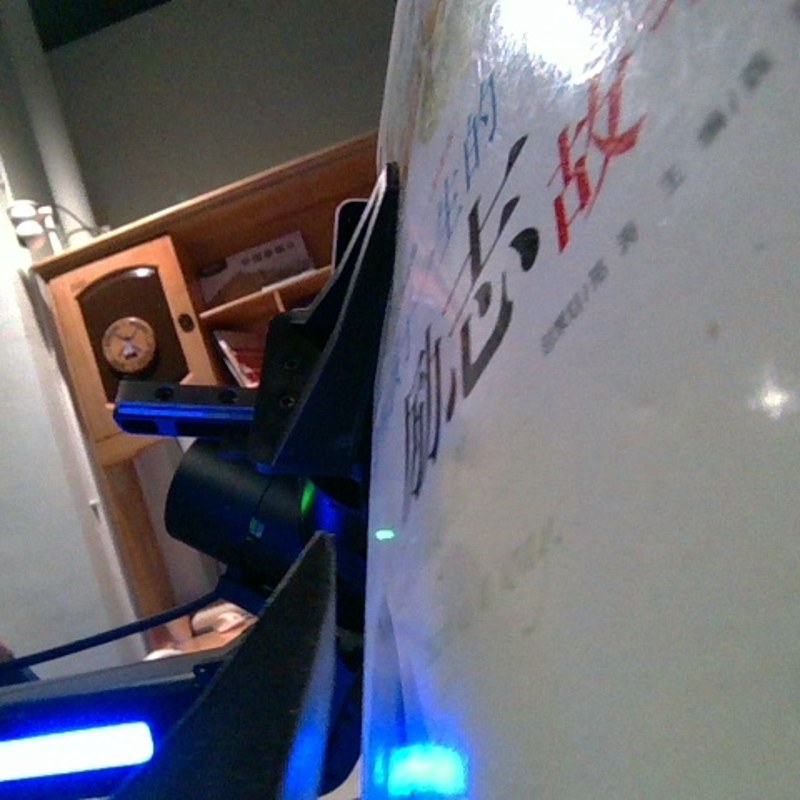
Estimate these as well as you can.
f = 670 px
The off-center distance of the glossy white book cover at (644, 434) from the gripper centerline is 2.0 centimeters right.
